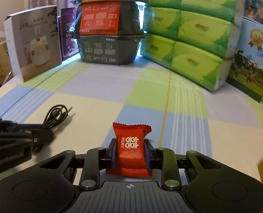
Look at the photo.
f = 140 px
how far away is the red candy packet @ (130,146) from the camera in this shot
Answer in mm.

125 mm

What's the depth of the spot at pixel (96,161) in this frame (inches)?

3.0 in

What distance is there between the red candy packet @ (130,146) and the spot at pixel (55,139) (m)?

0.111 m

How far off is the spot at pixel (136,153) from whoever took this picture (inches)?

4.7 in

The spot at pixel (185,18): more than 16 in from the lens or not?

Nope

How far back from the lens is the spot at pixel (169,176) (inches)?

2.5 in

